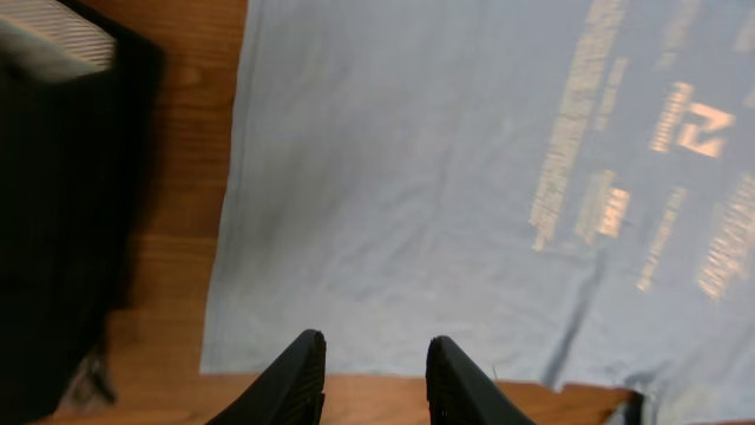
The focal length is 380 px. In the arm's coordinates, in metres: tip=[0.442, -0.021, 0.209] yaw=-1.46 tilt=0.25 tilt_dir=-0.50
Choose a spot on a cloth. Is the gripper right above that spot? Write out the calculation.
Cloth: pixel (491, 157)
Spot straight below the gripper: (339, 189)
Error right in the picture ~ 0.121 m
Error up in the picture ~ 0.024 m
Picture right, in the arm's axes = (cos(yaw), sin(yaw)) = (cos(-1.46), sin(-1.46)) = (0.111, -0.994)
Picture up, in the arm's axes = (-sin(yaw), cos(yaw)) = (0.994, 0.111)
Move = error right * picture right + error up * picture up = 0.121 * (0.111, -0.994) + 0.024 * (0.994, 0.111) = (0.037, -0.118) m
New position = tip + move = (0.442, -0.021) + (0.037, -0.118) = (0.479, -0.139) m
Length of the move = sqrt(0.037**2 + (-0.118)**2) = 0.124 m
Lined up (within 0.02 m)? 0.124 >= 0.02, so no
